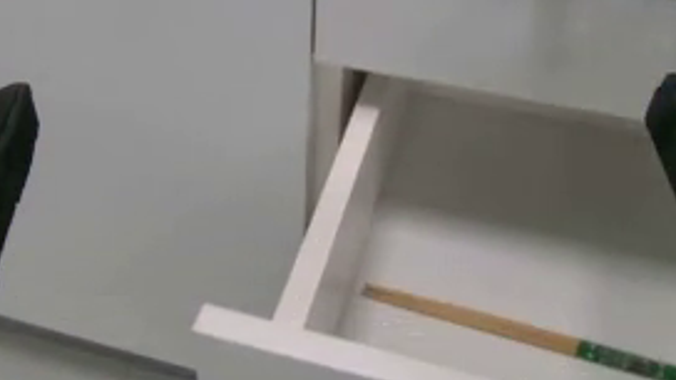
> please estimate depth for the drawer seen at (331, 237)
51.0 centimetres
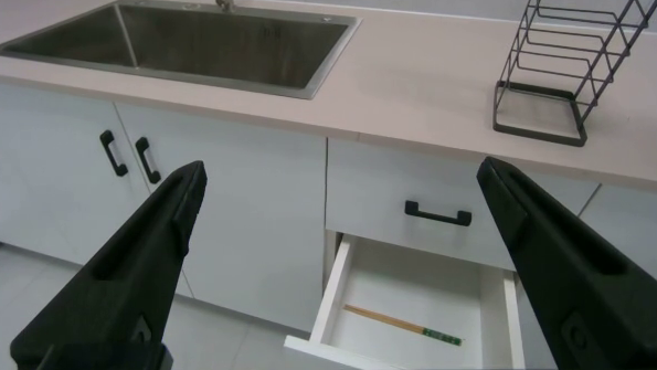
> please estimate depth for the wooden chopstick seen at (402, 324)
73.8 centimetres
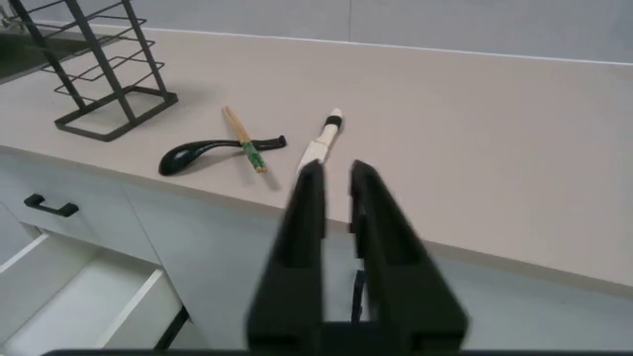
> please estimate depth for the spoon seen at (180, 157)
39.9 centimetres
